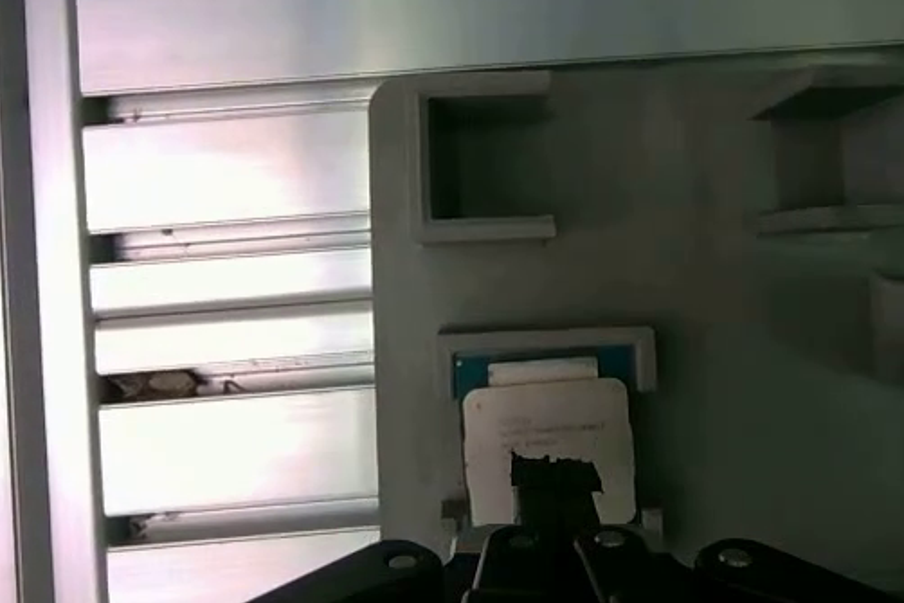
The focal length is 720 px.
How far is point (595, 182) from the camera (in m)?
0.201
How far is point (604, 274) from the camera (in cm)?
20.0
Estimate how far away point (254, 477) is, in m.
0.201
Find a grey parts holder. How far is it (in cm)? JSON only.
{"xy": [861, 161], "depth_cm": 19.3}
